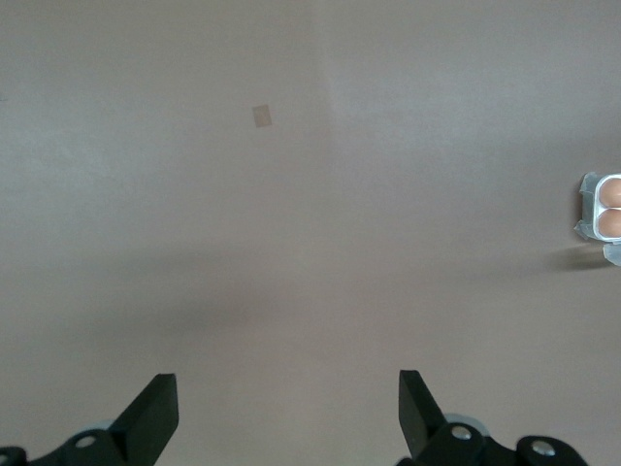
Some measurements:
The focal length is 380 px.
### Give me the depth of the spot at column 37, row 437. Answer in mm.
624mm

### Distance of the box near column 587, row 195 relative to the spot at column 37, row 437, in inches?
37.9in

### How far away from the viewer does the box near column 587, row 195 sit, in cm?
56.4cm

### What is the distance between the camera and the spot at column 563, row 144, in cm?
56.4cm

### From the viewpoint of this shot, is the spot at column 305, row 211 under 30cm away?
No

